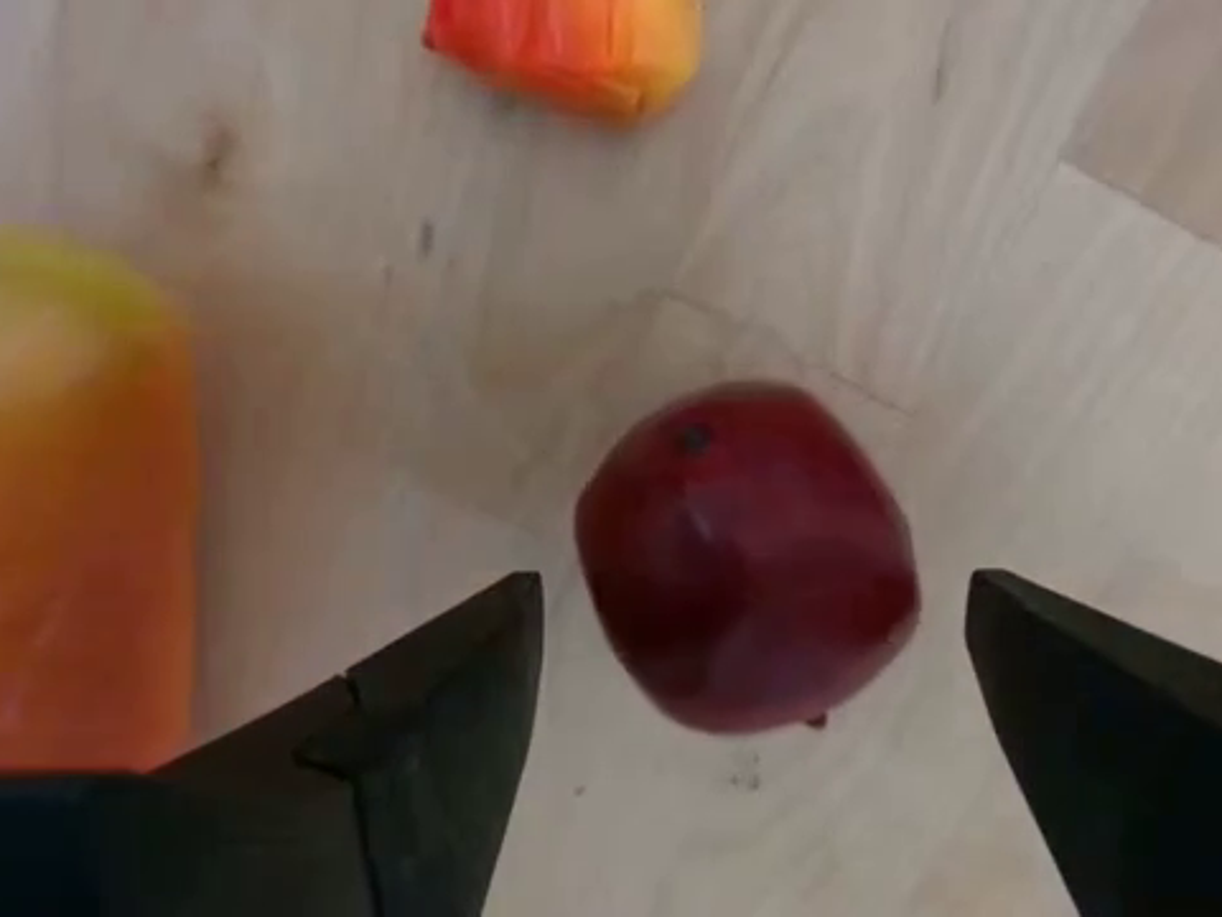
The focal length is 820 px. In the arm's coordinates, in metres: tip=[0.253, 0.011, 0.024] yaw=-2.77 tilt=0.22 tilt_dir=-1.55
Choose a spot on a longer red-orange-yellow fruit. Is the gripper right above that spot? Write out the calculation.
Longer red-orange-yellow fruit: pixel (21, 342)
Spot straight below the gripper: (750, 604)
Error right in the picture ≈ -0.088 m
Error up in the picture ≈ 0.034 m
Picture right, in the arm's axes = (cos(yaw), sin(yaw)) = (cos(-2.77), sin(-2.77)) = (-0.932, -0.363)
Picture up, in the arm's axes = (-sin(yaw), cos(yaw)) = (0.363, -0.932)
Move = error right × picture right + error up × picture up = -0.088 × (-0.932, -0.363) + 0.034 × (0.363, -0.932) = (0.094, 0.000) m
Target = tip + move = (0.253, 0.011) + (0.094, 0.000) = (0.347, 0.011) m
Distance to move = √(0.094² + 0.000²) = 0.094 m
Lined up (within 0.02 m)? 0.094 ≥ 0.02, so no
